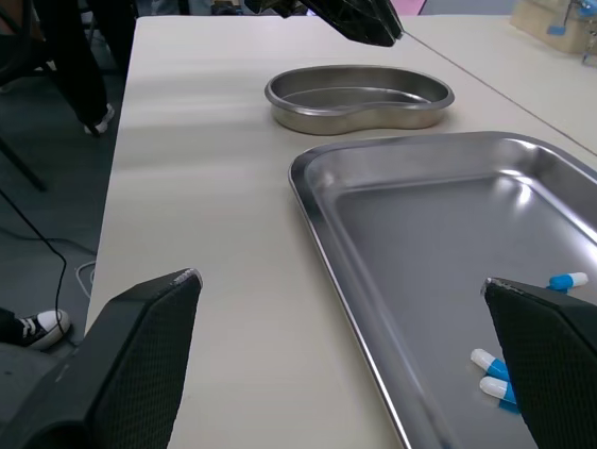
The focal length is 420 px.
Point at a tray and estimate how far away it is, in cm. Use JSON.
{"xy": [327, 100], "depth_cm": 41.5}
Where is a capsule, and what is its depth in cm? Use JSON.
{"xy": [485, 361], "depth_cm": 18.5}
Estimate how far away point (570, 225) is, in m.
0.29
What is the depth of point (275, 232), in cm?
25.8
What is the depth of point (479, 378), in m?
0.19
